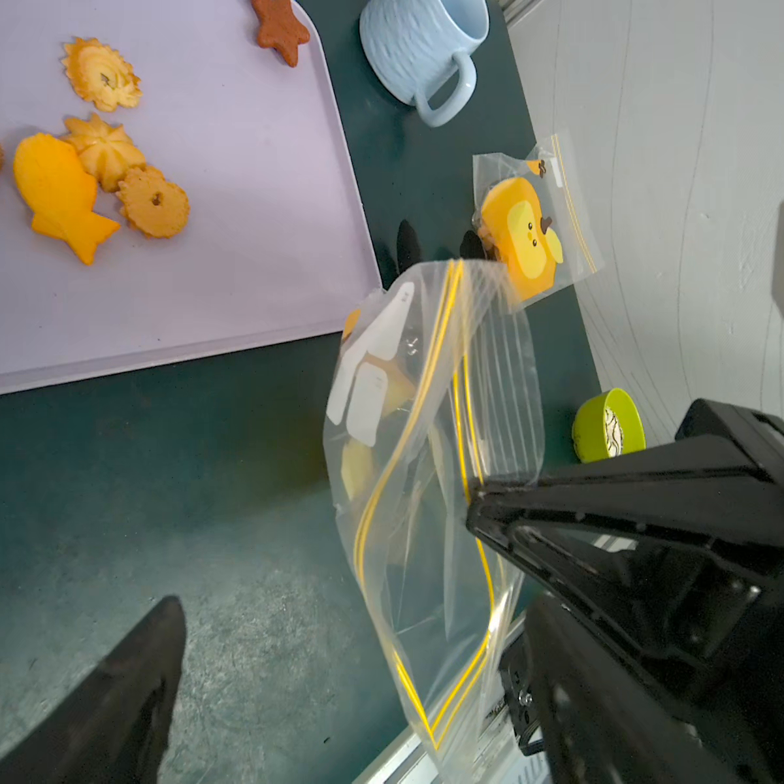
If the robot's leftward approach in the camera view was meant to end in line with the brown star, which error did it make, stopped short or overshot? stopped short
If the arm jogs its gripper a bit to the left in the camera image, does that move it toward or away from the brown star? toward
